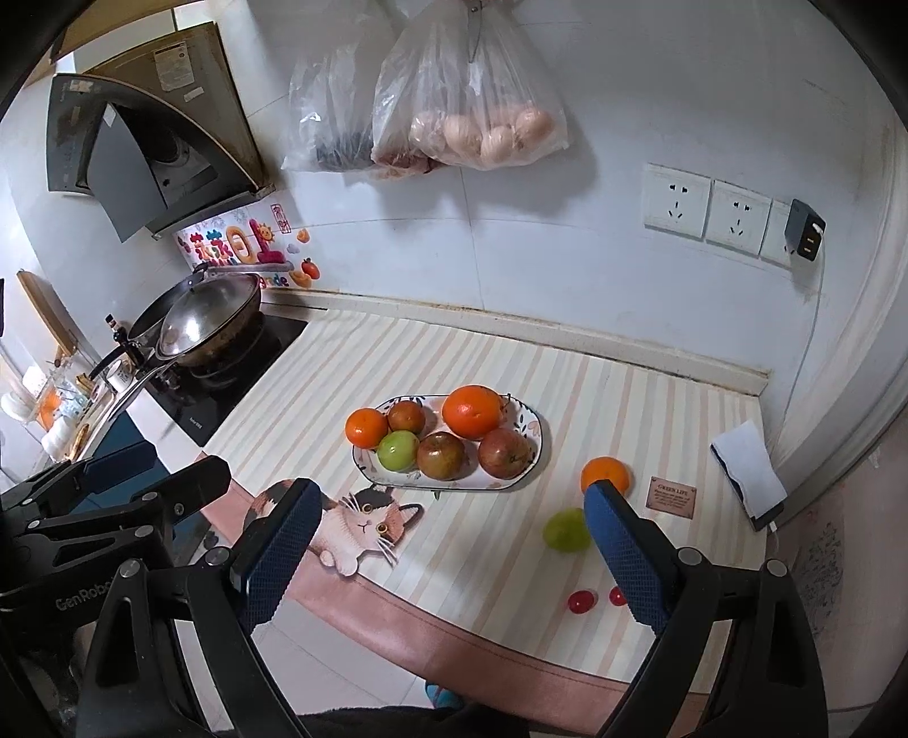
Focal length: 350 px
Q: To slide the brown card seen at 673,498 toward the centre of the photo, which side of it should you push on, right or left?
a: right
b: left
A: a
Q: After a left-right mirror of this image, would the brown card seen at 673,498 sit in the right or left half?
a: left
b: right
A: a
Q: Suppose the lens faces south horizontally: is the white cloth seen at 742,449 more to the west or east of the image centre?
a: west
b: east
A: a
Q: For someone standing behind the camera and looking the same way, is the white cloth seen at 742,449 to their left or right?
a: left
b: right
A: b
